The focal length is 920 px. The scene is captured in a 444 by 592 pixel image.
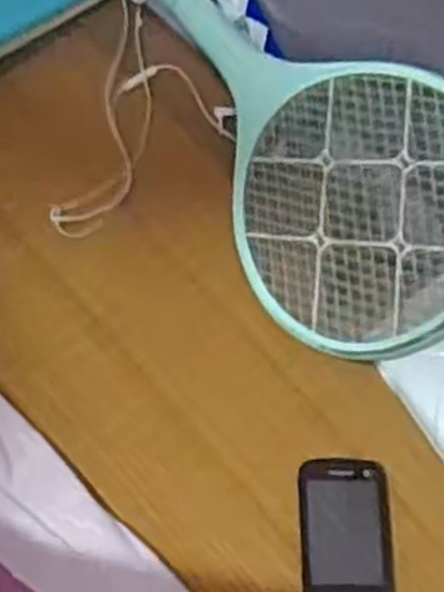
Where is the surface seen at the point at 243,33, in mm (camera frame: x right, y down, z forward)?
(17, -219, 820)

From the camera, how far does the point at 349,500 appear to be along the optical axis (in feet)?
2.080

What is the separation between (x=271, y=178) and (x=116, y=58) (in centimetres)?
17.9

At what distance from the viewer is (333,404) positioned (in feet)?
2.210

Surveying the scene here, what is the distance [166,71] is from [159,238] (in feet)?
0.518

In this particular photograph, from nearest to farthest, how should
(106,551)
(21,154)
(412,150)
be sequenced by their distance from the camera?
(106,551) < (412,150) < (21,154)

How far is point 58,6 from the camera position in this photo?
816mm

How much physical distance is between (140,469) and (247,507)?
0.081 metres

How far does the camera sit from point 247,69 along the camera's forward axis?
0.799m

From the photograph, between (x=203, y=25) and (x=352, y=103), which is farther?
(x=203, y=25)

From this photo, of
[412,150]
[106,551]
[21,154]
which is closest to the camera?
[106,551]

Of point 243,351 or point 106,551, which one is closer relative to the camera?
point 106,551

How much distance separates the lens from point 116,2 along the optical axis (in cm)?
82.6

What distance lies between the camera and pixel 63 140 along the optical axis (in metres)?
0.765

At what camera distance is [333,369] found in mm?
689

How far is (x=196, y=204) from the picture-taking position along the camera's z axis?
2.441 ft

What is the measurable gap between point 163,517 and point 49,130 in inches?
13.18

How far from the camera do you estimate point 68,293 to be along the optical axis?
27.56 inches

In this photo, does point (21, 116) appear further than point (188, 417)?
Yes

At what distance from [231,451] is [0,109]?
34.3cm

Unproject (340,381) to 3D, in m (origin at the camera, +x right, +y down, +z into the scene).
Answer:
(0.088, 0.064, 0.685)

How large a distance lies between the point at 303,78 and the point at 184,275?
19.6 centimetres

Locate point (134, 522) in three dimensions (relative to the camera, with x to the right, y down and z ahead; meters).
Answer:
(-0.061, 0.156, 0.622)
